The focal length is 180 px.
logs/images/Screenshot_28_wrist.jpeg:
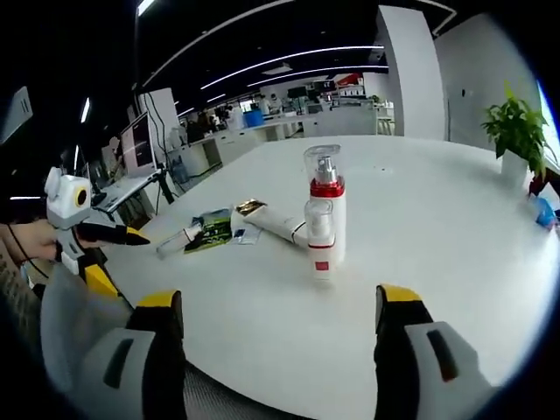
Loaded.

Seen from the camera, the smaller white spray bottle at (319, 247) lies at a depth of eighteen centimetres.
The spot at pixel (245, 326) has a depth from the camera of twenty centimetres.
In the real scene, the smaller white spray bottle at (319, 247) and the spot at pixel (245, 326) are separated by fourteen centimetres, point to point.
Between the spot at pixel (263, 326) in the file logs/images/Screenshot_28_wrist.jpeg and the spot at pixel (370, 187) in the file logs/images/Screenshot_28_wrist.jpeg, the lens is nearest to the spot at pixel (263, 326) in the file logs/images/Screenshot_28_wrist.jpeg.
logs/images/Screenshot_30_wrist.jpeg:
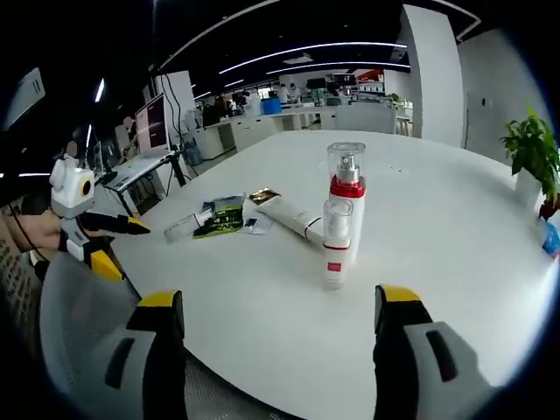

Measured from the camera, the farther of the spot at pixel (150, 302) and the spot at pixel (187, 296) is the spot at pixel (187, 296).
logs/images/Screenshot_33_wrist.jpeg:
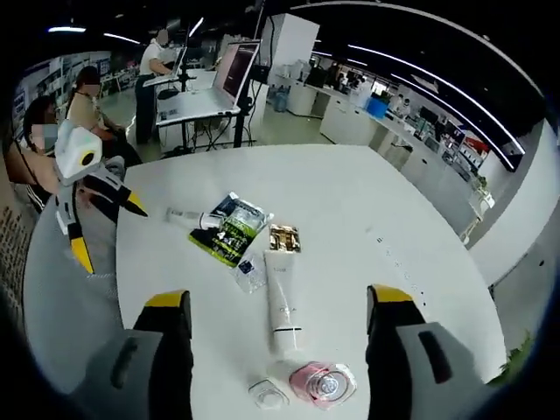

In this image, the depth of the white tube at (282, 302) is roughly twenty-six centimetres.
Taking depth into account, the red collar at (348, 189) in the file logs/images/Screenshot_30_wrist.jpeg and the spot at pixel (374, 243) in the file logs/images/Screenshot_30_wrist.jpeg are fifteen centimetres apart.
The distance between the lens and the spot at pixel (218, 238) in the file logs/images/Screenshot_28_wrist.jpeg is thirty-seven centimetres.
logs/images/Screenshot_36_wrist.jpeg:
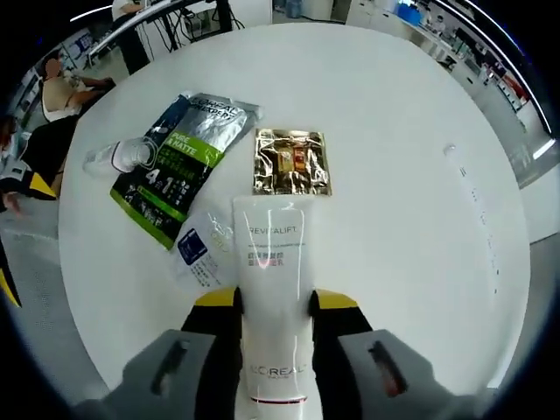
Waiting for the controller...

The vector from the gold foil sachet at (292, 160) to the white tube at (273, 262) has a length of nine centimetres.
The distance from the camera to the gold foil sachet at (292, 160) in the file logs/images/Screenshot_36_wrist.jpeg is fifteen centimetres.
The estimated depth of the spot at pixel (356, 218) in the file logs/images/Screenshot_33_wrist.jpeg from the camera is forty-eight centimetres.
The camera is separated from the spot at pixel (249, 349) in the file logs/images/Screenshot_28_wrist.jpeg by seventeen centimetres.
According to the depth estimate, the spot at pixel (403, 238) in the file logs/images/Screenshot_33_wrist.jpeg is forty-seven centimetres from the camera.
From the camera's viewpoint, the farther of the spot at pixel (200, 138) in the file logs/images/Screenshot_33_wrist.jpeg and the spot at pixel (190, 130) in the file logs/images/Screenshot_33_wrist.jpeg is the spot at pixel (200, 138) in the file logs/images/Screenshot_33_wrist.jpeg.
